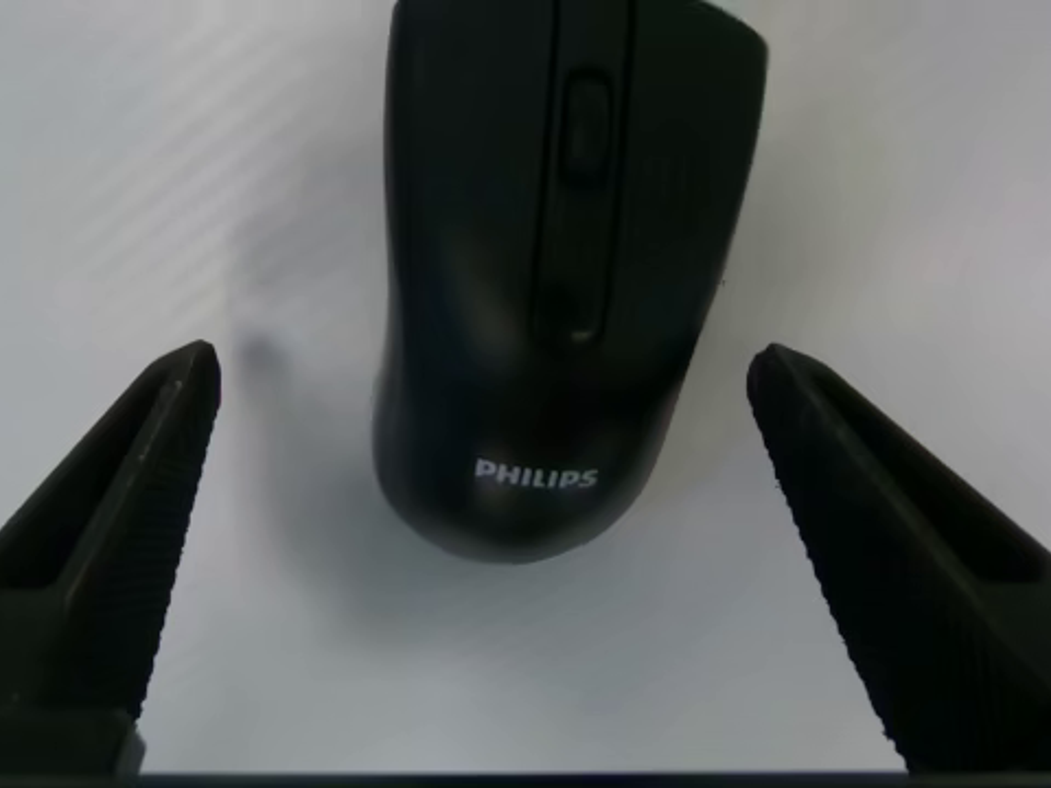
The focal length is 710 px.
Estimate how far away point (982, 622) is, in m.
0.070
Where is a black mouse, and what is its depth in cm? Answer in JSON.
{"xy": [576, 106], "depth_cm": 10.0}
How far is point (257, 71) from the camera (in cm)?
12.4
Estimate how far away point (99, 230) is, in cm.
13.3
